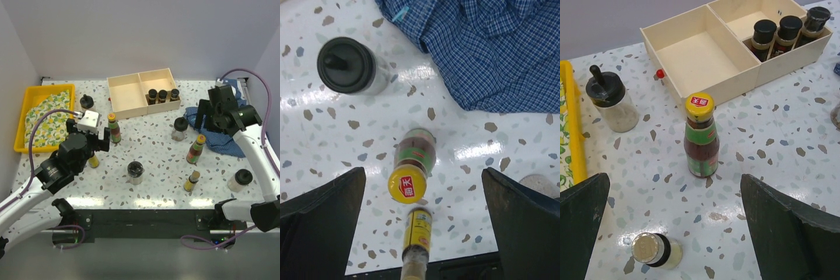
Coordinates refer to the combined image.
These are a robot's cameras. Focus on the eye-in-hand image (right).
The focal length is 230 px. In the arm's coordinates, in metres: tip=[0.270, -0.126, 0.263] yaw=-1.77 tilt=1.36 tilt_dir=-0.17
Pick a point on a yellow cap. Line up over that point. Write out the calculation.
Yellow cap: pixel (699, 104)
Where the gripper would land: (696, 233)
Gap right in the picture: about 0.017 m
Gap up in the picture: about 0.108 m
Picture right, in the arm's axes = (cos(yaw), sin(yaw)) = (cos(-1.77), sin(-1.77)) = (-0.198, -0.980)
Picture up, in the arm's axes = (-sin(yaw), cos(yaw)) = (0.980, -0.198)
Move = gap right * picture right + gap up * picture up = 0.017 * (-0.198, -0.980) + 0.108 * (0.980, -0.198) = (0.102, -0.038) m
Goal = tip + move = (0.270, -0.126) + (0.102, -0.038) = (0.372, -0.164) m
Distance to move = sqrt(0.102^2 + (-0.038)^2) = 0.109 m
Lined up to begin with (within 0.02 m)? 0.109 >= 0.02, so no
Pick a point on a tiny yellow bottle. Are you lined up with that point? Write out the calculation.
Tiny yellow bottle: pixel (653, 251)
Where the gripper would land: (696, 233)
Gap right in the picture: about -0.034 m
Gap up in the picture: about -0.035 m
Picture right, in the arm's axes = (cos(yaw), sin(yaw)) = (cos(-1.77), sin(-1.77)) = (-0.198, -0.980)
Picture up, in the arm's axes = (-sin(yaw), cos(yaw)) = (0.980, -0.198)
Move = gap right * picture right + gap up * picture up = -0.034 * (-0.198, -0.980) + (-0.035) * (0.980, -0.198) = (-0.028, 0.040) m
Goal = tip + move = (0.270, -0.126) + (-0.028, 0.040) = (0.242, -0.086) m
Distance to move = sqrt((-0.028)^2 + 0.040^2) = 0.049 m
Lined up (within 0.02 m)? 0.049 >= 0.02, so no
